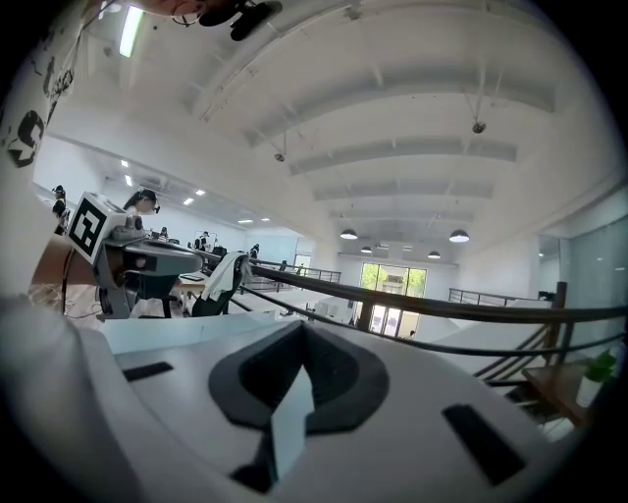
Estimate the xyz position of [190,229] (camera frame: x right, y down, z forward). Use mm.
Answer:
(-4056, -719, 4406)

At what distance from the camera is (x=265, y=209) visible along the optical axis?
12.045ft

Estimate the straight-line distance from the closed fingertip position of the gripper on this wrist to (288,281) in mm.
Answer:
1003

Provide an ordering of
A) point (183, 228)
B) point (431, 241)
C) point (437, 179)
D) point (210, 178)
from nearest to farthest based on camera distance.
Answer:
point (210, 178) → point (437, 179) → point (183, 228) → point (431, 241)

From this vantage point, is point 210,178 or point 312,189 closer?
point 210,178

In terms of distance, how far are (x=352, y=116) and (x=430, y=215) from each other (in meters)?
4.130

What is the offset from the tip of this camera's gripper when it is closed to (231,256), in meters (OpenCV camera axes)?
(-0.608, 0.004, 1.026)

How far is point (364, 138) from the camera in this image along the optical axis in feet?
8.847

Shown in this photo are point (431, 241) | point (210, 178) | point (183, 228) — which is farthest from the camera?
point (431, 241)

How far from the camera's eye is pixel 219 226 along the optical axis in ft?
16.101

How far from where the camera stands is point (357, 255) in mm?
6076

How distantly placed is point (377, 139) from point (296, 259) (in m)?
4.544

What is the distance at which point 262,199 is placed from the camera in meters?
3.559

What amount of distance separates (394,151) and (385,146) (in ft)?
0.834

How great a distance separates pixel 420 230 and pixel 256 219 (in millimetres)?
6437

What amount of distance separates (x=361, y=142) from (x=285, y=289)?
4.961 m

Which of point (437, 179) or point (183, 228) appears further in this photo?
point (183, 228)

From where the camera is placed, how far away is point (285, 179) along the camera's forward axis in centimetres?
408.2

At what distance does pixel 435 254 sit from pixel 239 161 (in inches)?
284.32

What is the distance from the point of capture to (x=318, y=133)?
9.057ft

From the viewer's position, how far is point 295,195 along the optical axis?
4563 millimetres

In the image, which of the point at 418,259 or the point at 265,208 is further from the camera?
the point at 418,259

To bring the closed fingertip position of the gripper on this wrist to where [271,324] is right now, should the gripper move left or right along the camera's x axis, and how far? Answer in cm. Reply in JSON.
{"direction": "left", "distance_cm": 18.9}

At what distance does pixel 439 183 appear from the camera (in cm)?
317.3

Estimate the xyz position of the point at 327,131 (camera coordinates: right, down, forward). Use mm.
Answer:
(447, -2559, 2677)

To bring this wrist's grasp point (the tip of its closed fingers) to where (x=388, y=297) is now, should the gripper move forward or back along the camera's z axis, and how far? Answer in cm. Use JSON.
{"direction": "forward", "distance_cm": 59.4}

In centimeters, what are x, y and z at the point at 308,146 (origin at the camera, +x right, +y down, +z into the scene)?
(5.2, -254.5, 323.0)
